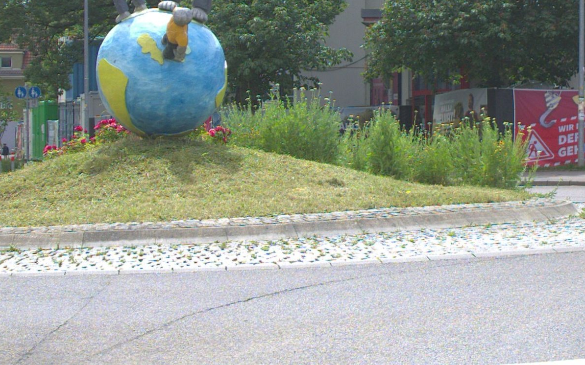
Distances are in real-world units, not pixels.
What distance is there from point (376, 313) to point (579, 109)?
1164 inches

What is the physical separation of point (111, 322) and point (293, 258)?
4264 millimetres

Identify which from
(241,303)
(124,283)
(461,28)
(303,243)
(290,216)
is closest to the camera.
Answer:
(241,303)

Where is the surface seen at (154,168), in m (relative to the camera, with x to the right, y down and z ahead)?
(-1.79, -0.19, 21.81)

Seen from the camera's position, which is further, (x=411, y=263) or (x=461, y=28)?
(x=461, y=28)

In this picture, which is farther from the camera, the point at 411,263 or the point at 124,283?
the point at 411,263

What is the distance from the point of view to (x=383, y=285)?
14266mm

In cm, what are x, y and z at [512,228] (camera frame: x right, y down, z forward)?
(252, 52, 1923)

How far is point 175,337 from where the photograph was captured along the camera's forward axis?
1138cm

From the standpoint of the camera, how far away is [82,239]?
18.1 meters

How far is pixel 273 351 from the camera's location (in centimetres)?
1078

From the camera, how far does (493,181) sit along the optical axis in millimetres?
25038

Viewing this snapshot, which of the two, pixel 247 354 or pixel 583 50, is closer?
pixel 247 354

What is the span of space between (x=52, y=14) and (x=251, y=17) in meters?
13.6

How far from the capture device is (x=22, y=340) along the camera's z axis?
11265mm

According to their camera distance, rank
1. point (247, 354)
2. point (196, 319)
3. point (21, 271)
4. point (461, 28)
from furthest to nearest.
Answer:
point (461, 28), point (21, 271), point (196, 319), point (247, 354)

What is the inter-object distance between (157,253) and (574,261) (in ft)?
13.8

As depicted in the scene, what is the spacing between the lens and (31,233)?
18266 millimetres

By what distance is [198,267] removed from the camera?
52.2ft

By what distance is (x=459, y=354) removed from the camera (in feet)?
34.3

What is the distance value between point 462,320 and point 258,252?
5.12m

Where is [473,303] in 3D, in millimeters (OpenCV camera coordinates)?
(1391, 926, 12902)

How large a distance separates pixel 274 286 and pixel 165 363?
3913mm
